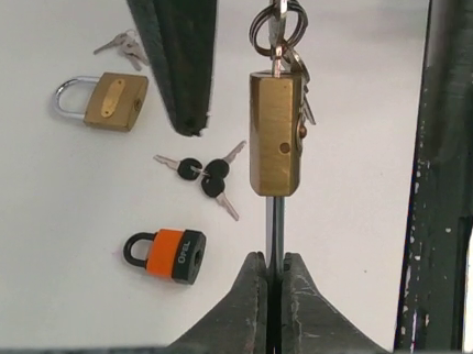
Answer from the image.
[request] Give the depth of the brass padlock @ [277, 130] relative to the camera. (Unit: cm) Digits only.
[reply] 10.2
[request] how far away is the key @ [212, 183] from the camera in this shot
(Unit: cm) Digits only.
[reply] 45.3
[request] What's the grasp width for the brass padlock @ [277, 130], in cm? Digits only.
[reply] 1.2
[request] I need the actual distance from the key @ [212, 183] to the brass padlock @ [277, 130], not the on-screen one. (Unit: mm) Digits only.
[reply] 357
